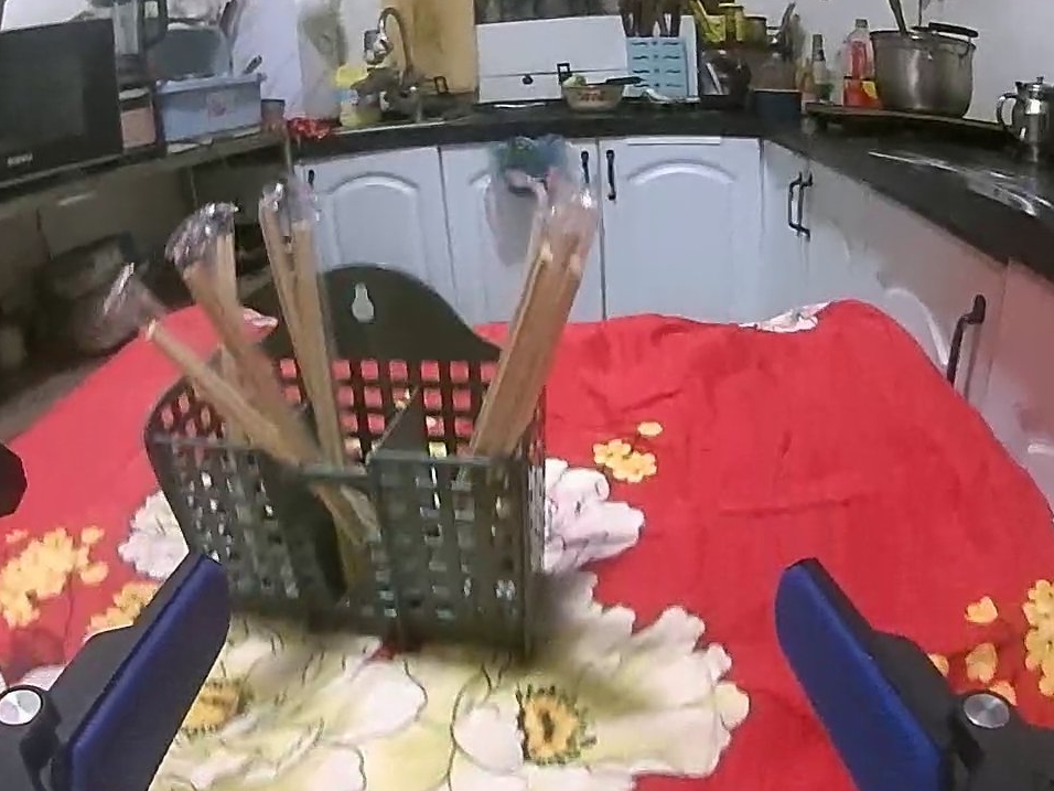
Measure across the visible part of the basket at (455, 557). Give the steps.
Actual size ≈ 17.4 cm
Edges: (343, 630), (347, 267)
Size in pixels = √((347 - 343)² + (630 - 267)²) = 363 px
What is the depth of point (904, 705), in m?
0.068
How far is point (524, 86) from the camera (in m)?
2.094
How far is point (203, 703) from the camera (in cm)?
25.7
